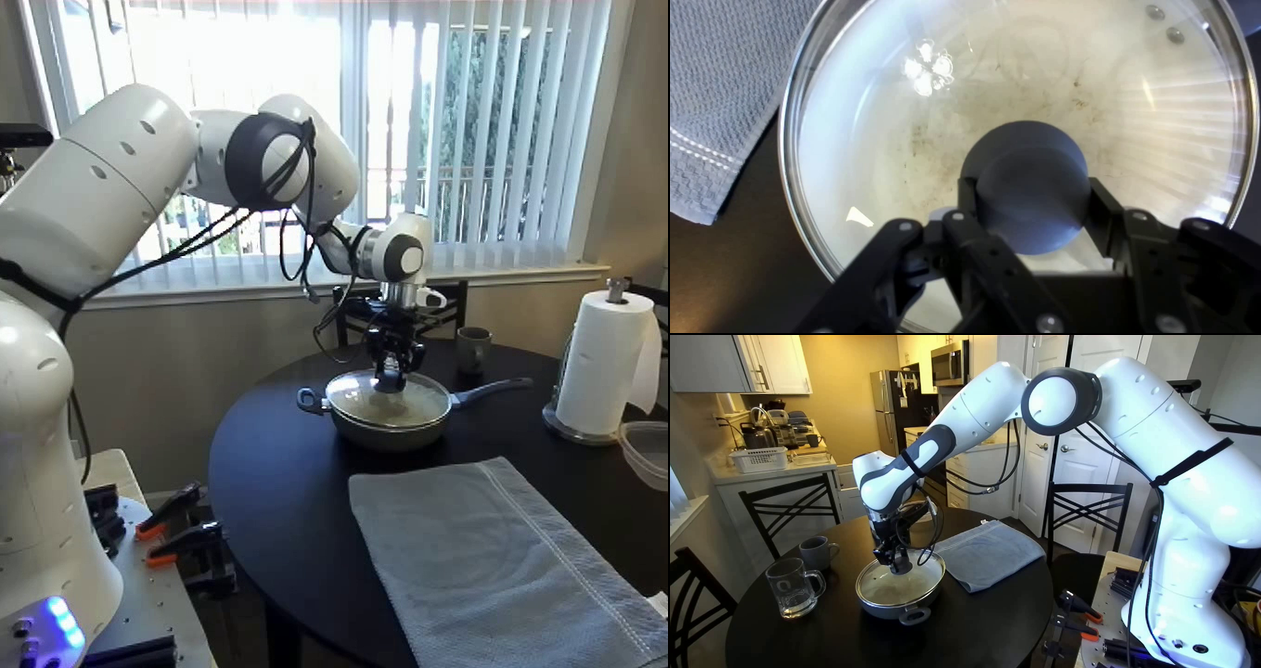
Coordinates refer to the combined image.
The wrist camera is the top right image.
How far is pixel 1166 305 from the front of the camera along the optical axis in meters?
0.075

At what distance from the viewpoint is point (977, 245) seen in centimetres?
9.9

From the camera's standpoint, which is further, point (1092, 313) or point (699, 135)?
point (699, 135)

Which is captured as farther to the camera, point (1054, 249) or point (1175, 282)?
point (1054, 249)

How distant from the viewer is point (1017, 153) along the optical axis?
0.151 meters

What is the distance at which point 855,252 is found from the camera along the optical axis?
22.7 cm

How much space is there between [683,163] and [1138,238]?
1.048ft

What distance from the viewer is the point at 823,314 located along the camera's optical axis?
80mm

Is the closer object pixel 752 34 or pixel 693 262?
pixel 752 34

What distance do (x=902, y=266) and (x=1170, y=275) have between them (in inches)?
2.96

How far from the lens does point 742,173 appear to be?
0.276m

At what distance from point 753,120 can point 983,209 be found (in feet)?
0.683

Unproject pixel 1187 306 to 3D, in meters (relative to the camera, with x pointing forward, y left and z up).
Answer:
(0.075, -0.049, -0.031)

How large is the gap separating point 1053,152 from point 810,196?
15.0 cm

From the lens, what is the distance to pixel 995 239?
10.4 cm

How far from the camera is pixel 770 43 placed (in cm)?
25.1

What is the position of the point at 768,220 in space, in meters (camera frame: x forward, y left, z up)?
(0.282, 0.165, -0.044)

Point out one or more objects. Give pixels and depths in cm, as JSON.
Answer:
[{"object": "round dark knob", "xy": [1032, 192], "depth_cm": 14.9}]
